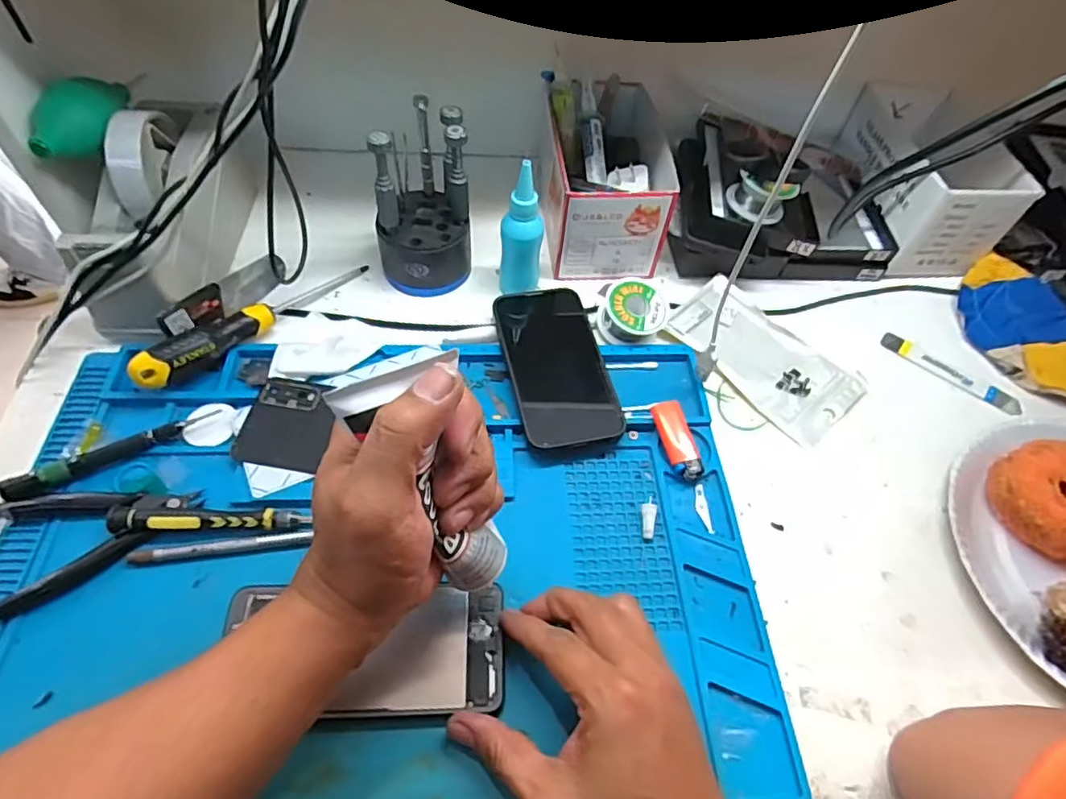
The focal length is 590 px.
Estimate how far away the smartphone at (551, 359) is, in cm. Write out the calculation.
Edge pixels: (538, 290), (580, 446)
True size across the view ≈ 12.4 cm
Apparent size = sqrt((580 - 538)^2 + (446 - 290)^2) = 162 px
Depth = focal length * true size / apparent size = 590 * 12.4 / 162 = 45.2 cm
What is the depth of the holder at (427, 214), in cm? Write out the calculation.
Edge pixels: (414, 95), (424, 297)
True size across the view ≈ 16.4 cm
Apparent size = sqrt((424 - 414)^2 + (297 - 95)^2) = 202 px
Depth = focal length * true size / apparent size = 590 * 16.4 / 202 = 47.9 cm
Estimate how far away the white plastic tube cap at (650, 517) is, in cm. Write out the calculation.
Edge pixels: (651, 497), (651, 541)
True size across the view ≈ 2.9 cm
Apparent size = 541 - 497 = 44 px
Depth = focal length * true size / apparent size = 590 * 2.9 / 44 = 38.9 cm
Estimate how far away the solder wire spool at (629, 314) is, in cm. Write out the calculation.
Edge pixels: (599, 310), (669, 310)
True size across the view ≈ 5.8 cm
Apparent size = 669 - 599 = 70 px
Depth = focal length * true size / apparent size = 590 * 5.8 / 70 = 48.9 cm
